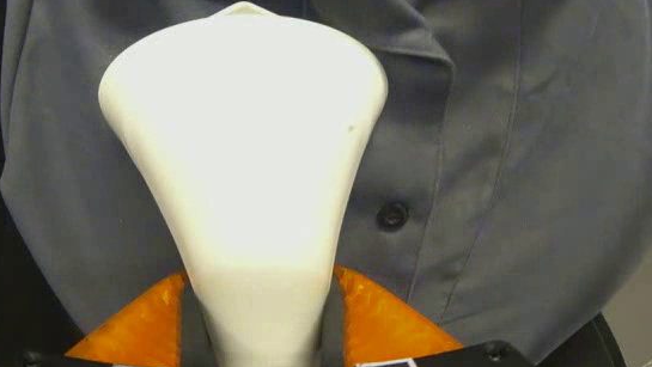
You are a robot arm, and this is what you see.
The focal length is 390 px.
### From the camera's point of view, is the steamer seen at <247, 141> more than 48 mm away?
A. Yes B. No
A

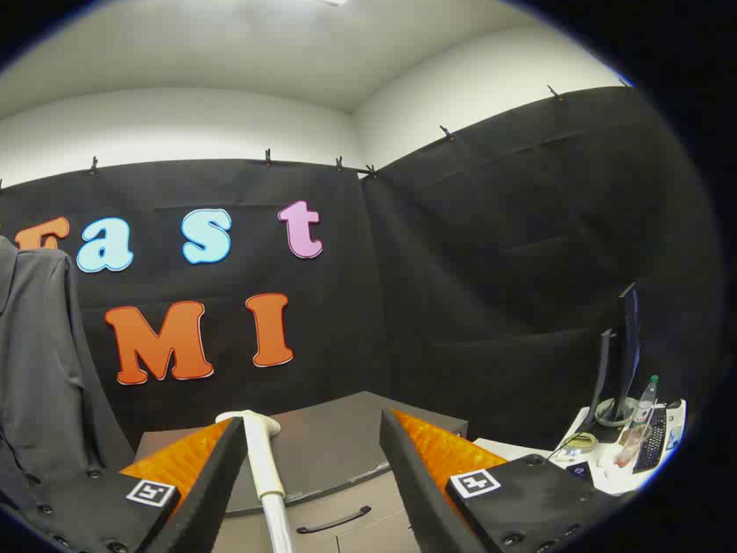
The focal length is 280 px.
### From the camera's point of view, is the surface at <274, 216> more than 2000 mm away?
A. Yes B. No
B

